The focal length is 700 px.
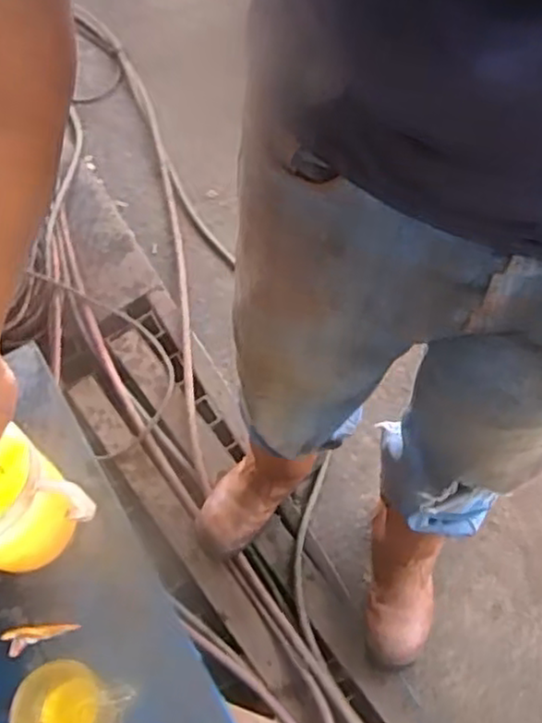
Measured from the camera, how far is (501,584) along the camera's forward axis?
46.90 inches

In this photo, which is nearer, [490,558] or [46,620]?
[46,620]

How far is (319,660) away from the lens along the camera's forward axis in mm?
1142

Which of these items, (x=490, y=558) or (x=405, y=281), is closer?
(x=405, y=281)

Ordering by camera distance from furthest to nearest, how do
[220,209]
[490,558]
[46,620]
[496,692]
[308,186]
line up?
[220,209]
[490,558]
[496,692]
[46,620]
[308,186]

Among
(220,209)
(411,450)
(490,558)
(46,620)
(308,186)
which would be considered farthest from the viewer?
(220,209)

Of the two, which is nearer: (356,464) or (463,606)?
(463,606)

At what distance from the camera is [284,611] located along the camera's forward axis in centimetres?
118.9

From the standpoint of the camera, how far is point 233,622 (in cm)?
121.9

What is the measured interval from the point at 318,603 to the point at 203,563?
229mm

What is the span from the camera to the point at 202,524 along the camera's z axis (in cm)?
123.4

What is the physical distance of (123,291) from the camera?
5.247 ft

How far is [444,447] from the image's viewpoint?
777 mm

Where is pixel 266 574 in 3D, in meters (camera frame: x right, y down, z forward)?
(-0.007, 0.382, 1.228)

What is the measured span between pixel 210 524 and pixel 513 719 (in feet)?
1.97

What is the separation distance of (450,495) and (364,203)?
43.4 centimetres

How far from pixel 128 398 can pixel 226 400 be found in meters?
0.20

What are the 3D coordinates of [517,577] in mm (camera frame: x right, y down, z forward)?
(441, 387, 1194)

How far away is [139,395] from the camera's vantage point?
4.742 feet

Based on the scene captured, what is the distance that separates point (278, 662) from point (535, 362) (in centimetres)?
78.8

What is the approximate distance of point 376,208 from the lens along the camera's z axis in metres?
0.50

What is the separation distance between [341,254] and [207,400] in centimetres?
89.2

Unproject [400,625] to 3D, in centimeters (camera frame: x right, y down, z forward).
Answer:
(21.1, 43.1, 109.7)
